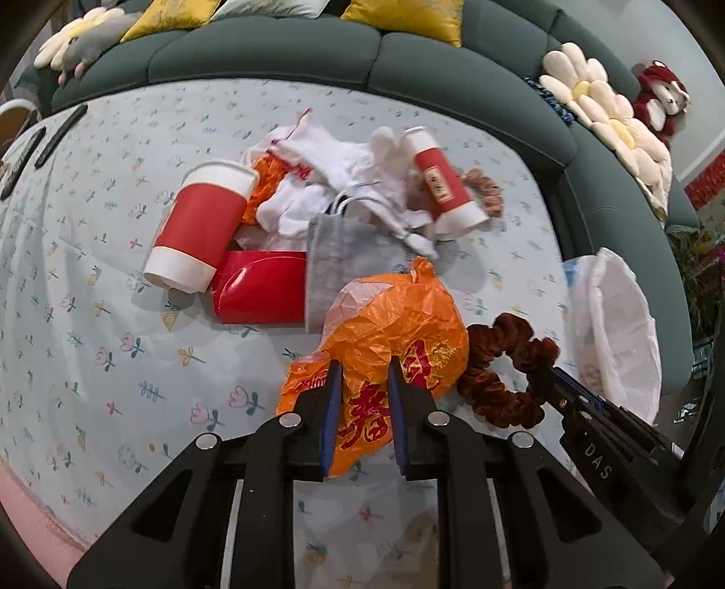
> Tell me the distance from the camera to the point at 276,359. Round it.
The depth is 17 cm.
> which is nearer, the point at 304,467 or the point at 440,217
That would be the point at 304,467.
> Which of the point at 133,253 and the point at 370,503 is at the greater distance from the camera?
The point at 133,253 is deeper.
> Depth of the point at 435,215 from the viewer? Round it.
Approximately 20 cm.
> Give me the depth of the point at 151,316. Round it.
Roughly 16 cm from the viewpoint.
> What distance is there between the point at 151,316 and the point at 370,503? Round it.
The distance is about 20 cm.
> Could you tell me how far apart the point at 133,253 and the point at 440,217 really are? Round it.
Around 25 cm, point to point.
